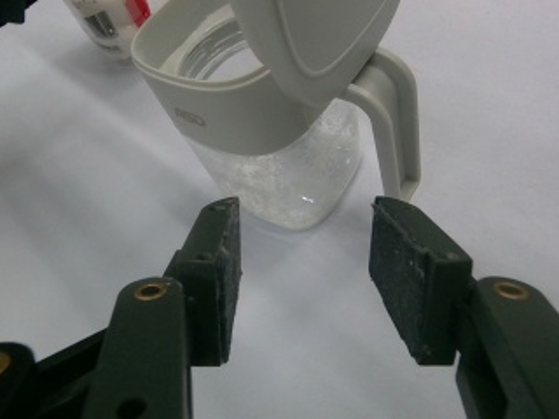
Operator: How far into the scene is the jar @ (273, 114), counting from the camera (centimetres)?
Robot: 13.4 centimetres
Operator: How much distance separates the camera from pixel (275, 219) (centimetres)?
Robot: 20.2 centimetres
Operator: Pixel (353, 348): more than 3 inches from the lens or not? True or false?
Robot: true
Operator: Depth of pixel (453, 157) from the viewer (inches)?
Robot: 8.1 inches
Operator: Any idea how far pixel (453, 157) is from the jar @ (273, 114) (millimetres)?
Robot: 119 millimetres
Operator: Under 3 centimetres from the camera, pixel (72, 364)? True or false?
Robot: false
